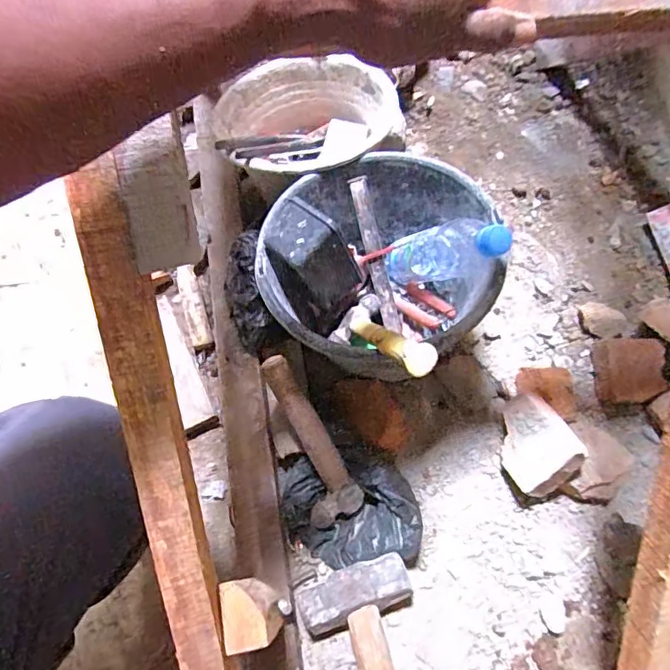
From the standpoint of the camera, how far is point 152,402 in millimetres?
344

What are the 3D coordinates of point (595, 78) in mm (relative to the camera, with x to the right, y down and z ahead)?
(466, -459, 903)

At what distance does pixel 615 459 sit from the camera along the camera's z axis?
62.4 centimetres

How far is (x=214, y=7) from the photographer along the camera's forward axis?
0.23m

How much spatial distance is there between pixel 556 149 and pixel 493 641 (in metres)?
0.75

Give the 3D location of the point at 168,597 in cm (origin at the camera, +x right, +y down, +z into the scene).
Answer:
(-12.4, 19.5, 37.4)

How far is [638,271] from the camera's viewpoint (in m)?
0.77

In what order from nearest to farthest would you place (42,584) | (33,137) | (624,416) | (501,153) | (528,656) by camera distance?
(33,137)
(42,584)
(528,656)
(624,416)
(501,153)

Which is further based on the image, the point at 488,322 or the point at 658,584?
the point at 488,322

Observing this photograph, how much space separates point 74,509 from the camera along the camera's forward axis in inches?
15.84

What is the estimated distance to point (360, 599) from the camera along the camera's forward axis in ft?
1.83

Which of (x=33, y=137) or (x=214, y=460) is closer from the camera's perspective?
(x=33, y=137)

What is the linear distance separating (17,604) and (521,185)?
83.5cm

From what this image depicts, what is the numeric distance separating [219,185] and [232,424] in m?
0.38

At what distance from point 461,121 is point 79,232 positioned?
0.74 metres

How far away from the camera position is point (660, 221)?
30.59 inches

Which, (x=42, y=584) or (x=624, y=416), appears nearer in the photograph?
(x=42, y=584)

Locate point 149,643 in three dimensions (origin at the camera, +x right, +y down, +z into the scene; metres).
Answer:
(-0.221, 0.367, 0.600)

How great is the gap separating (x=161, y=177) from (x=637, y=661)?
582 mm

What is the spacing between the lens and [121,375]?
335mm

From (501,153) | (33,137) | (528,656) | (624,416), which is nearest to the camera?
(33,137)

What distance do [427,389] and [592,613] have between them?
32.9cm

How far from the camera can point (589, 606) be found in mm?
608
